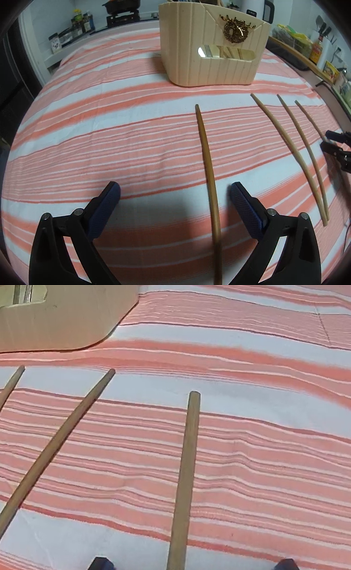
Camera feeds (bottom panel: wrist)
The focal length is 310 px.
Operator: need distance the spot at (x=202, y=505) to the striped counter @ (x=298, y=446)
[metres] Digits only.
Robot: 0.063
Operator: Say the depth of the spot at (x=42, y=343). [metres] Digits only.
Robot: 0.236
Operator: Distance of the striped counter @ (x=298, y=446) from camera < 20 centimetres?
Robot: yes
